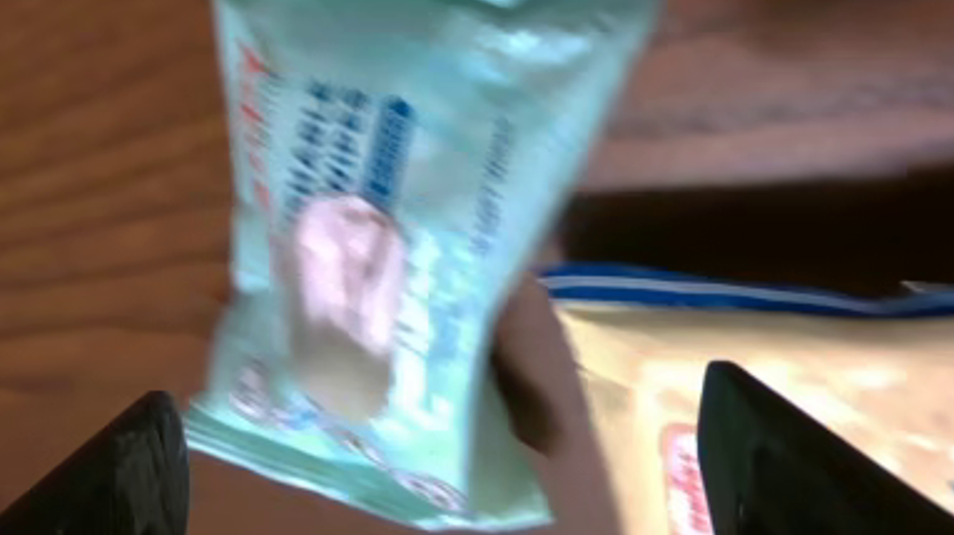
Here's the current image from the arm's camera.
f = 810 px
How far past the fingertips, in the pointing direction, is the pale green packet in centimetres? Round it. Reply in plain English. 5 cm forward.
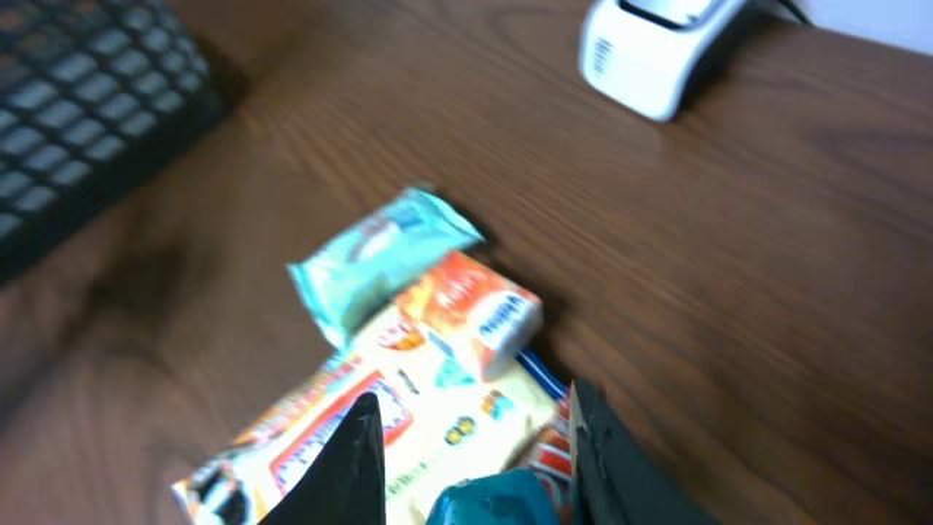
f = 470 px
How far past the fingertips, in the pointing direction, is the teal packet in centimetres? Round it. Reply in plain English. 21 cm forward.
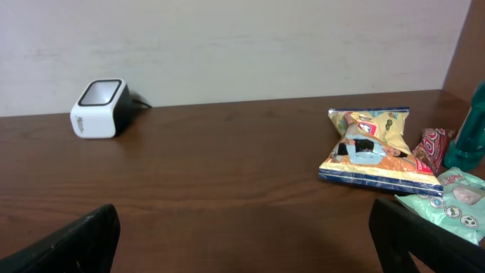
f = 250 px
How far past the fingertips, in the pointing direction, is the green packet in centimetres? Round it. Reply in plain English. 13 cm forward.
